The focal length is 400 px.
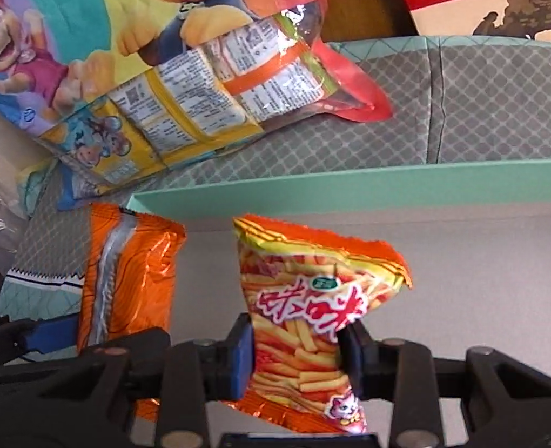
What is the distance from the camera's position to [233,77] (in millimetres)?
294

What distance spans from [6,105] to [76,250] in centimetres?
16.9

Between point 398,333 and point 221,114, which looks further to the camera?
point 221,114

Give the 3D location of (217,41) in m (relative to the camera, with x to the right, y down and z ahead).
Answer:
(-0.043, -0.133, 0.272)

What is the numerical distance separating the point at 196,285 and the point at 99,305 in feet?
0.302

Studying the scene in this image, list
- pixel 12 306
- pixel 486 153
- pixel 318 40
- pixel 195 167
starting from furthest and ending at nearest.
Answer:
1. pixel 12 306
2. pixel 195 167
3. pixel 318 40
4. pixel 486 153

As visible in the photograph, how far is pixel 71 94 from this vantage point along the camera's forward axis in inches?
12.30

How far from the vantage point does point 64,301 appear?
340 mm

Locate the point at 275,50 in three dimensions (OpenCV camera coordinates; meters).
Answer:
(-0.001, -0.130, 0.283)

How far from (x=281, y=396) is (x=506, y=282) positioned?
15.3 cm

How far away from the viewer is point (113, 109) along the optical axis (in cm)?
32.3

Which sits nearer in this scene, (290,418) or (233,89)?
(290,418)

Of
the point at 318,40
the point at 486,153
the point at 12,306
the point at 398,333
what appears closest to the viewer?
the point at 398,333

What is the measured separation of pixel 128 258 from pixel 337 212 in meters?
0.130

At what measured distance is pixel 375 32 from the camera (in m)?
0.340

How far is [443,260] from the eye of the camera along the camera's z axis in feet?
0.740

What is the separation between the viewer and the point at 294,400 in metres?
0.129

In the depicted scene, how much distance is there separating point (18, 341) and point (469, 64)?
386mm

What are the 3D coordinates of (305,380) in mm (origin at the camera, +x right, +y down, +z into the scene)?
(9, 52, 125)

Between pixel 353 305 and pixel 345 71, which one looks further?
pixel 345 71

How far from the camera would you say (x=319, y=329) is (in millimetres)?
123

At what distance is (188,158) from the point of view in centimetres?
36.4

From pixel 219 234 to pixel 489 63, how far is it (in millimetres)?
262
